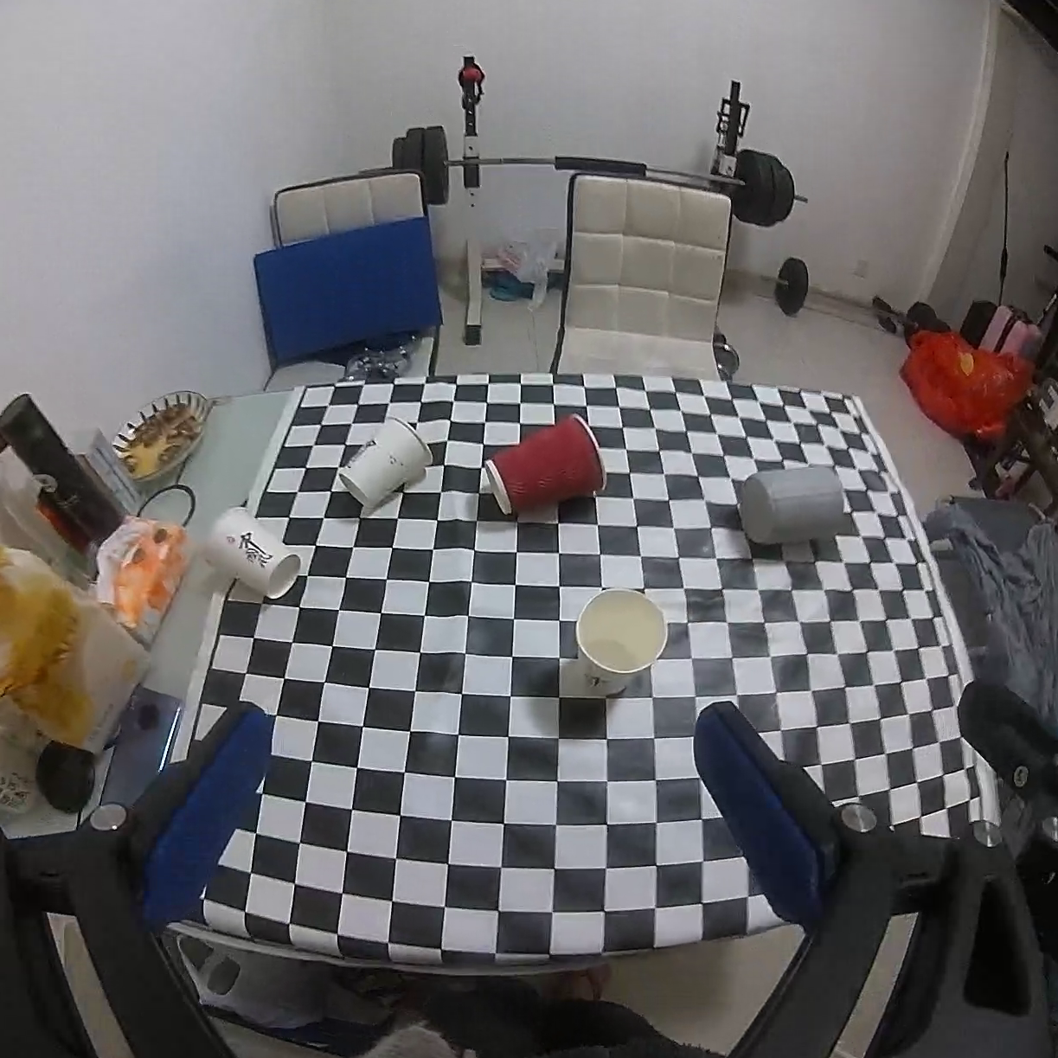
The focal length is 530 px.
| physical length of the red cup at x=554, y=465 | 120 millimetres. |
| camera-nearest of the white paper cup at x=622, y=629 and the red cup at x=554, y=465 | The white paper cup. |
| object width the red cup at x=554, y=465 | 78 millimetres. |
